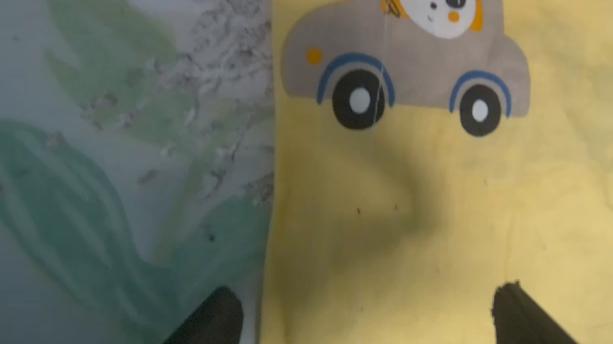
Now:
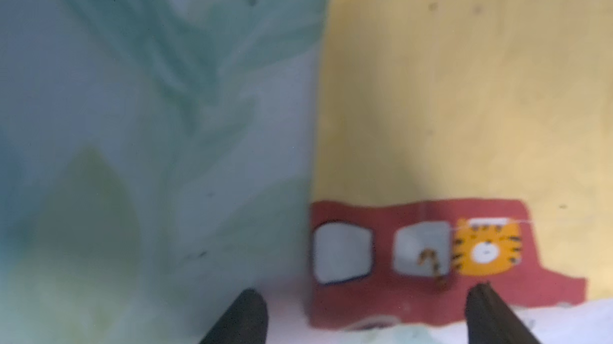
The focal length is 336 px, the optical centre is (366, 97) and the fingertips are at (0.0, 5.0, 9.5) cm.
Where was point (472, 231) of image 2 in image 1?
out of view
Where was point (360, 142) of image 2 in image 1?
[302, 331]
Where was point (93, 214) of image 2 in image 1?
out of view
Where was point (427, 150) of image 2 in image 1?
[360, 325]
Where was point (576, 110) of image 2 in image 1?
[480, 270]
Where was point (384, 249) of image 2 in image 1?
out of view
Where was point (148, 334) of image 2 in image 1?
out of view
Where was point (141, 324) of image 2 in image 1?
out of view
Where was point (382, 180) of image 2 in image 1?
out of view
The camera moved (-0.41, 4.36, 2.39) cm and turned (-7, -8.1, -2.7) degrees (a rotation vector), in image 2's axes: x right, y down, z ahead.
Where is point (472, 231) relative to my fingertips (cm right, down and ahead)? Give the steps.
Match in image 1: out of view, so can't triangulate
Estimated depth ≈ 9.9 cm
Right of the camera ≈ 3.1 cm
Down from the camera ≈ 3.7 cm
From the fingertips = (right, down, depth) - fingertips = (3.1, 3.7, 9.9) - (0.0, 5.0, 9.5) = (3.1, -1.3, 0.4) cm
Is that point where the fingertips would close? maybe
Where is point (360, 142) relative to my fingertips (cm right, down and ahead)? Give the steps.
Match in image 1: (302, 331)
Lens distortion: small, but non-square pixels can throw off triangulation
Estimated depth ≈ 8.9 cm
Right of the camera = (x - centre x) × depth / focal length = (360 - 366) × 8.9 / 336 = -0.2 cm
Down from the camera = (y - centre y) × depth / focal length = (142 - 97) × 8.9 / 336 = 1.2 cm
From the fingertips = (right, down, depth) - fingertips = (-0.2, 1.2, 8.9) - (0.0, 5.0, 9.5) = (-0.2, -3.8, -0.6) cm
Is that point where the fingertips would close? no
